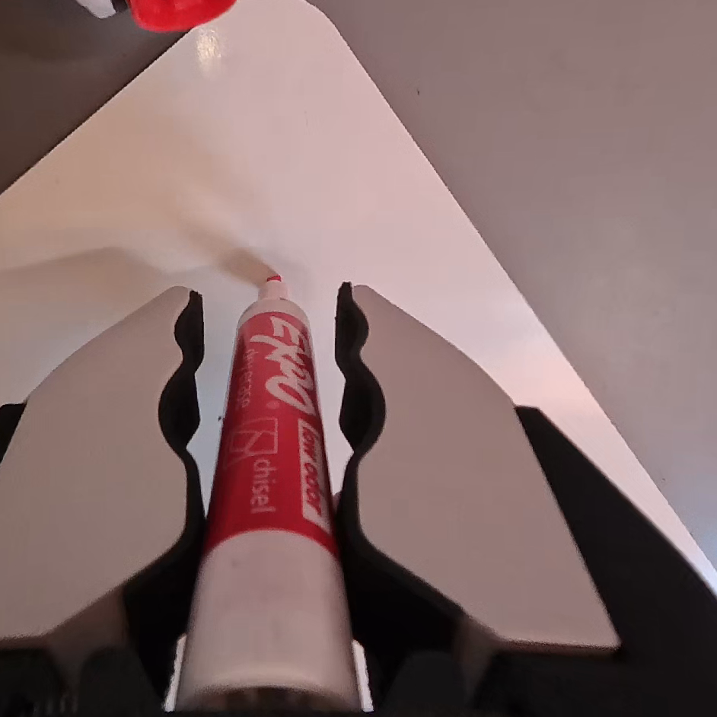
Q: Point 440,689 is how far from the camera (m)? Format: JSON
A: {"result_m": 0.061}
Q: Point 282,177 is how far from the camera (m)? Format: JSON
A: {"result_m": 0.159}
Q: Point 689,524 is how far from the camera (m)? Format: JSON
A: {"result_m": 0.196}
